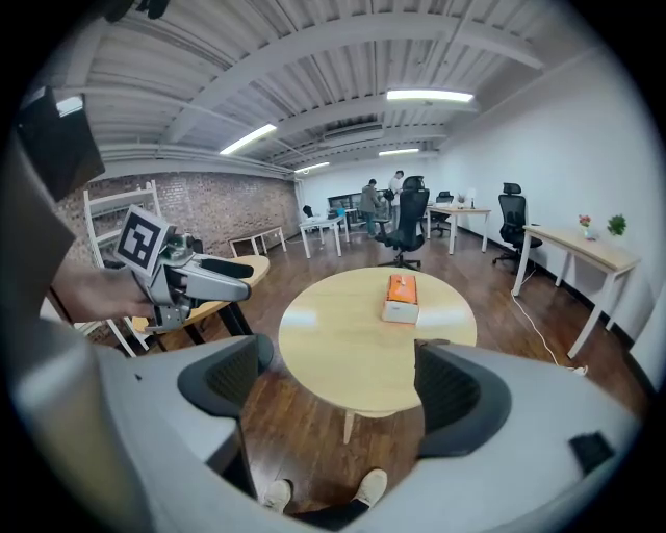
Input: What's the length of the vector from the orange box near (x=401, y=297) to the spot at (x=407, y=184) in meters? Number only.
Output: 1.53
Input: How far back from the lens is the spot at (x=436, y=172) in meters? Number only.
Output: 4.45
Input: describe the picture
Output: A fisheye view of a room with a round wooden table holding an orange and white box, a second gripper with a square marker on the left, and desks, office chairs and two people in the background.
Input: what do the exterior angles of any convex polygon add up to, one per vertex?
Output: They always add up to 360 degrees.
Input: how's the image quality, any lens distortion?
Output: strong fisheye distortion, dark rounded corners
Input: Range to the orange box near (x=401, y=297) in meters? Number only.
Output: 0.38
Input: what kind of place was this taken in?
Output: It's an open office or workshop space with a dark wood floor, desks and office chairs.
Input: how far away is the spot at (x=198, y=303) from the camera in this shot
Use meters. Number only.
Output: 0.20
